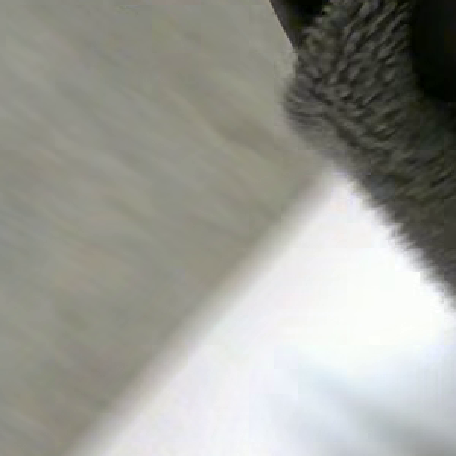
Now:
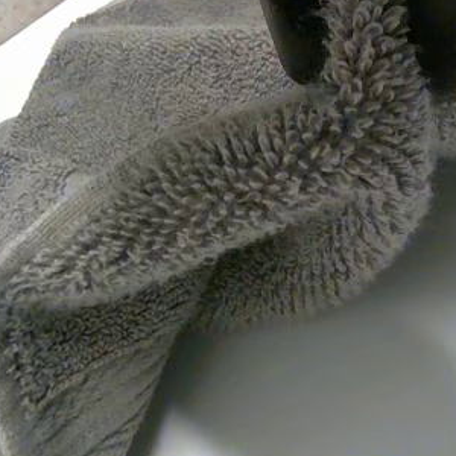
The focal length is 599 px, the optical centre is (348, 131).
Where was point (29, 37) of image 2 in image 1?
[239, 330]
